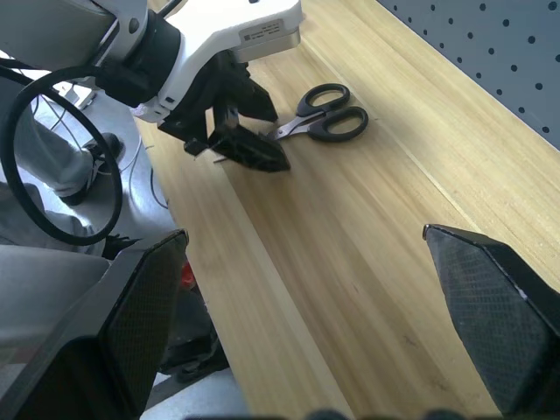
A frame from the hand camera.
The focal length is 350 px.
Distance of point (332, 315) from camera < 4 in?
No.
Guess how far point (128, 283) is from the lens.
2.8 in.
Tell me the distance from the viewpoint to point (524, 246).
9.0 in.
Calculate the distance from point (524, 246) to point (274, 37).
8.3 in.
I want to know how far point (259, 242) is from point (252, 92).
4.3 in.
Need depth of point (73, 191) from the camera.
44.1 in.
